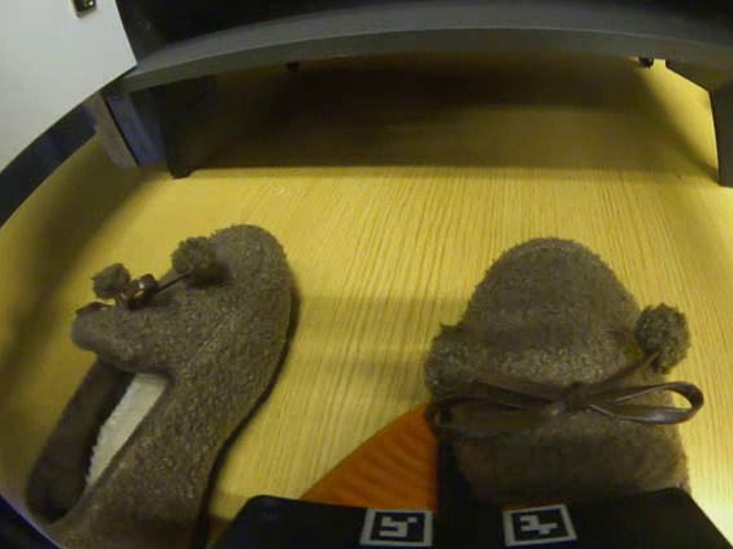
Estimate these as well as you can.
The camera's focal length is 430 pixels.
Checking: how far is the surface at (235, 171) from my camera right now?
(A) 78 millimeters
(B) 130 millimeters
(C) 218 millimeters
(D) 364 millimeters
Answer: D
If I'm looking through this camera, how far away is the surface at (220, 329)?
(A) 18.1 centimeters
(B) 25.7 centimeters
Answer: A
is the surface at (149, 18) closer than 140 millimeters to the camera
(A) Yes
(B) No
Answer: B
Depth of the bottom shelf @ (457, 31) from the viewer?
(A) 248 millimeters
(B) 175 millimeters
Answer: B
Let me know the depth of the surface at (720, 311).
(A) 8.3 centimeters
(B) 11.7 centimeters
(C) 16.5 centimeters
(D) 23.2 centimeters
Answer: C
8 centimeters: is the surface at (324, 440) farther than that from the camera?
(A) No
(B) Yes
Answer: B
